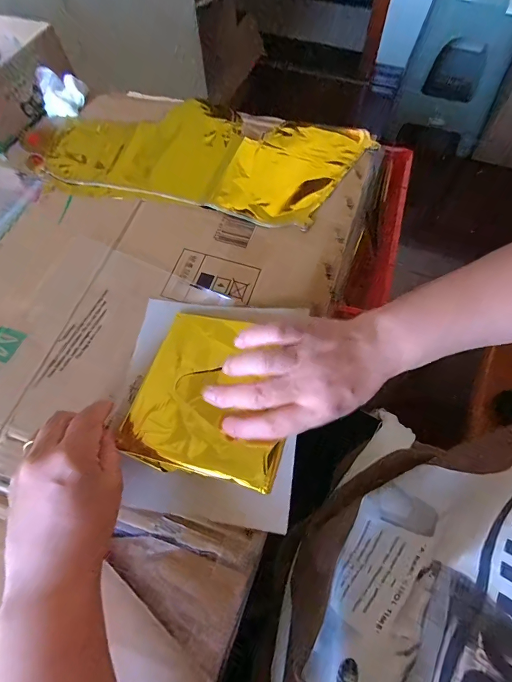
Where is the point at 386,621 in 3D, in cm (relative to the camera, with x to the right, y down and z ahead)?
(9.3, 19.9, 26.1)

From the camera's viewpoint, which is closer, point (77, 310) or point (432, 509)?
point (432, 509)

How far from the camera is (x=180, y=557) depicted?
28.6 cm

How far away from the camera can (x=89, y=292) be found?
382 millimetres

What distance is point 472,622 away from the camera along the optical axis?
7.44 inches

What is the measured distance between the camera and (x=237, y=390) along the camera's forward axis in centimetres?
26.3

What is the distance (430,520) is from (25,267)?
470 millimetres

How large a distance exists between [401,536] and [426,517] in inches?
1.06

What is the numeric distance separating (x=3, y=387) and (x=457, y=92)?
187.8 cm

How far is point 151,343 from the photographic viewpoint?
0.36 m

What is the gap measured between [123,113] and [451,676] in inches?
25.90

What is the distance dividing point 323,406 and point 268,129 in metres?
0.42

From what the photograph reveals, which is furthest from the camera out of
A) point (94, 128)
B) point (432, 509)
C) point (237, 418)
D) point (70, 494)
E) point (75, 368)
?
point (94, 128)

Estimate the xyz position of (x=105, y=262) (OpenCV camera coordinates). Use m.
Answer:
(-0.161, -0.084, 0.392)

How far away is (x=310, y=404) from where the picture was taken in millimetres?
255

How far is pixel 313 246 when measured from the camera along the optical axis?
406 millimetres

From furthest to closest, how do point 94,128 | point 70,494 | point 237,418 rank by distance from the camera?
point 94,128
point 237,418
point 70,494

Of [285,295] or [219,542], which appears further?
[285,295]

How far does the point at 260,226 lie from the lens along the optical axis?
41.8 cm

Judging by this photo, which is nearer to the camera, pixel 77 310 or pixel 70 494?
pixel 70 494

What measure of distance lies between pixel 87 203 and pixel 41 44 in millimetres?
261

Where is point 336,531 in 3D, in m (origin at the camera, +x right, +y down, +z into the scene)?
(0.085, 0.200, 0.384)

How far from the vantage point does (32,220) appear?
0.44 metres
